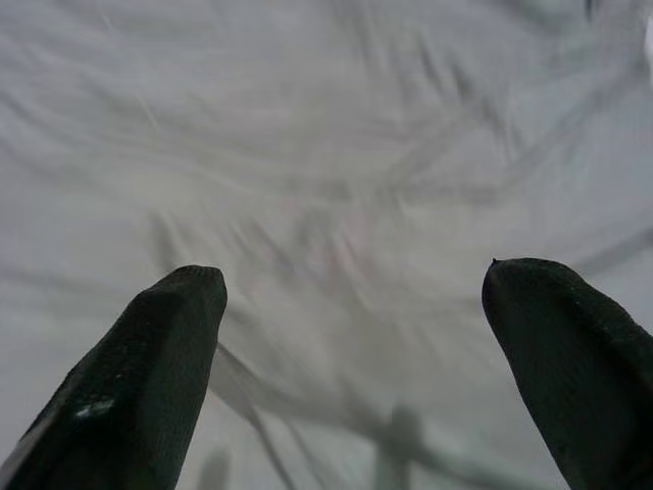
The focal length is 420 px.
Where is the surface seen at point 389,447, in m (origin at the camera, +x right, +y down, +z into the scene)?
(0.025, 0.087, 0.177)

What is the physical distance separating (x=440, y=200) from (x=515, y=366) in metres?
0.193

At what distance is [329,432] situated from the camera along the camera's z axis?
186 mm

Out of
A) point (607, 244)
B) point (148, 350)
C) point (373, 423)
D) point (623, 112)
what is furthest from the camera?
point (623, 112)

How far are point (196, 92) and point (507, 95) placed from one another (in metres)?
0.254

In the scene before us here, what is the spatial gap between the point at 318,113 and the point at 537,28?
0.229 m

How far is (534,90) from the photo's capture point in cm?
30.4

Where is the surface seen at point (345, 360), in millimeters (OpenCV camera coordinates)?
(7, 56, 201)

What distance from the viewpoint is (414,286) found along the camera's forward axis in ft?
0.741

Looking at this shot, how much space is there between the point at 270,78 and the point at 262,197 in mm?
145

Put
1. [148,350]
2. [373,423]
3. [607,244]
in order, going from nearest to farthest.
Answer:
1. [148,350]
2. [373,423]
3. [607,244]

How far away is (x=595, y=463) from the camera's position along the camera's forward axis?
0.065 metres

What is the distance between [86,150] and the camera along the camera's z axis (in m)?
0.311

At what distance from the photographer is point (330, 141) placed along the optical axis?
325 mm

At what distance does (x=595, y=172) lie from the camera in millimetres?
267

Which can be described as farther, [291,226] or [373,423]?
[291,226]

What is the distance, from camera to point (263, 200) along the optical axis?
28.2cm

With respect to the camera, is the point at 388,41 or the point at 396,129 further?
the point at 388,41

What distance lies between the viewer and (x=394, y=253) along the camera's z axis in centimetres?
24.1

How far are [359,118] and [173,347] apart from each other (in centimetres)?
30.0

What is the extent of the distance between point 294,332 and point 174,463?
14.1 cm

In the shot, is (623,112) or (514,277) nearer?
(514,277)

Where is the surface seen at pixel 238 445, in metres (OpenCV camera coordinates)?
(-0.043, 0.094, 0.192)
